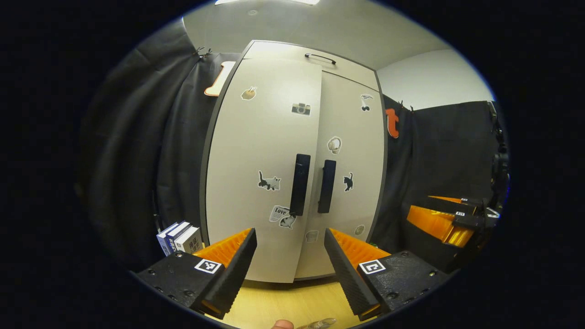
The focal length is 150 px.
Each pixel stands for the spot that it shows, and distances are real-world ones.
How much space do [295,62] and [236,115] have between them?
254mm

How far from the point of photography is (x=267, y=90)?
311 mm

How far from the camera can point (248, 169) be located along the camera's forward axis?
304 mm

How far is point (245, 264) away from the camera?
9.0cm

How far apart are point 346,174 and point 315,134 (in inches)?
5.35

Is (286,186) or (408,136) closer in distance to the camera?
(286,186)

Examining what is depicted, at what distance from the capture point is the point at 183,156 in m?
0.570

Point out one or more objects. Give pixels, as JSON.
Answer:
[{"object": "light wooden tabletop", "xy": [283, 301]}]

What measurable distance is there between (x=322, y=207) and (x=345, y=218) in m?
0.101

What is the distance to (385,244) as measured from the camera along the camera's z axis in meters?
0.816

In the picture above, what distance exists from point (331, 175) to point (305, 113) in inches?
6.82

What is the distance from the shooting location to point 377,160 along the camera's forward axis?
14.52 inches

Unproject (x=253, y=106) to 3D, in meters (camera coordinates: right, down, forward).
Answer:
(-0.088, -0.159, 0.306)

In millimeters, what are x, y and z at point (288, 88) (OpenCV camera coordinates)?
(-9, -224, 319)

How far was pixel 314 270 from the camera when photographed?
1.118ft

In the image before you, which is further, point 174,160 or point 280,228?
point 174,160

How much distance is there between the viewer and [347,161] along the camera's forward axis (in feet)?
1.136
